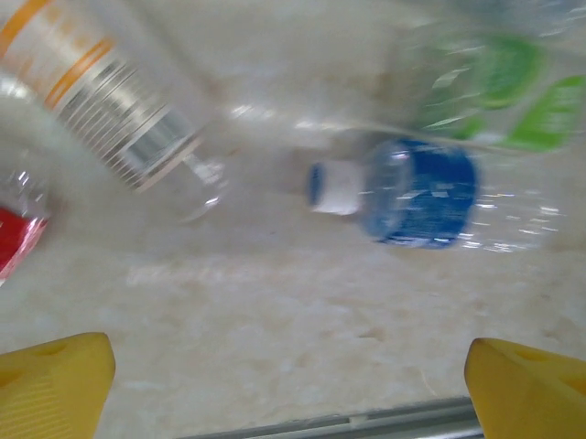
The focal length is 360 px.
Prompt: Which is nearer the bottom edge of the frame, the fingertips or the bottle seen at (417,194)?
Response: The fingertips.

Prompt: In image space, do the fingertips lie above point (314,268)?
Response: No.

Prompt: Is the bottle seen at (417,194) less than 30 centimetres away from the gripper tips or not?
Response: Yes.

